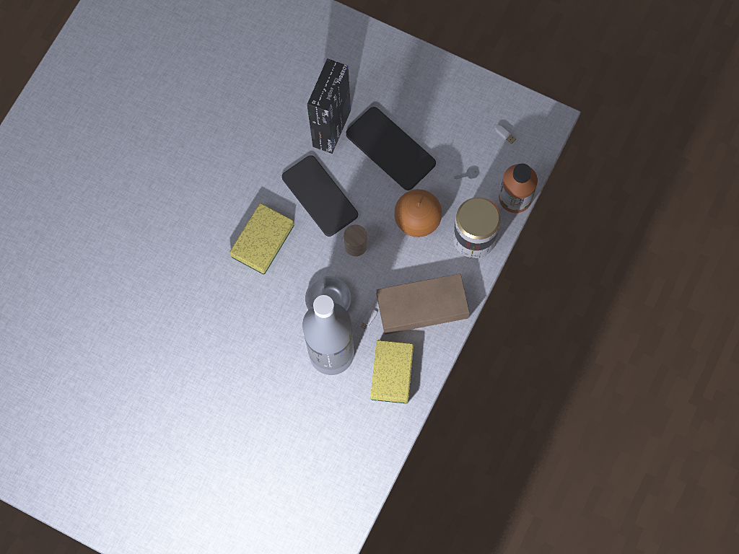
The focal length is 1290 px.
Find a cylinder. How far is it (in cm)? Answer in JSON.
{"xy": [355, 240], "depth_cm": 217.8}
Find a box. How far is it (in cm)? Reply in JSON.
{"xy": [422, 304], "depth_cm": 216.1}
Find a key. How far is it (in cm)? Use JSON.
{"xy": [468, 174], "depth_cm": 226.6}
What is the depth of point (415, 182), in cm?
225.7
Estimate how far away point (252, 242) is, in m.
2.207
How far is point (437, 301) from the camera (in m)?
2.162
